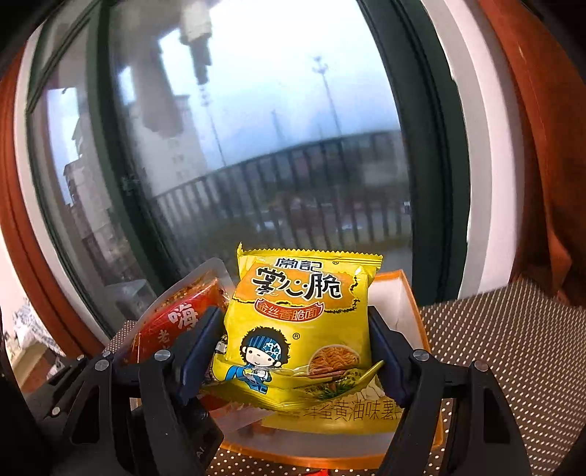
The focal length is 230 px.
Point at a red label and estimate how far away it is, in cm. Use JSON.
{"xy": [297, 314], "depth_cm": 10.2}
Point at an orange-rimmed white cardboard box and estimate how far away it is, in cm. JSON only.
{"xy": [288, 445], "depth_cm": 20.5}
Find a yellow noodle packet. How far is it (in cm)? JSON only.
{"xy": [297, 348], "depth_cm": 8.9}
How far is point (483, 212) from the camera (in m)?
0.312
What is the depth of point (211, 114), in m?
0.431
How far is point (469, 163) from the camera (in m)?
0.318
